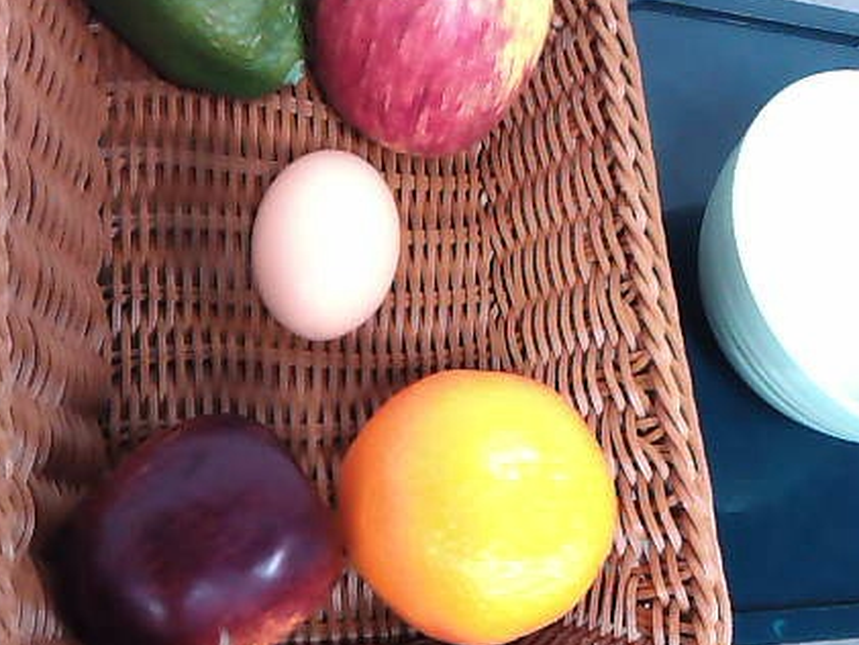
Which half of a mirrored copy of this photo contains the green fruit at 217,33, left or right? Right
Suppose the image is a map with north at the top. Is the green fruit at 217,33 north of the red apple at 209,539? Yes
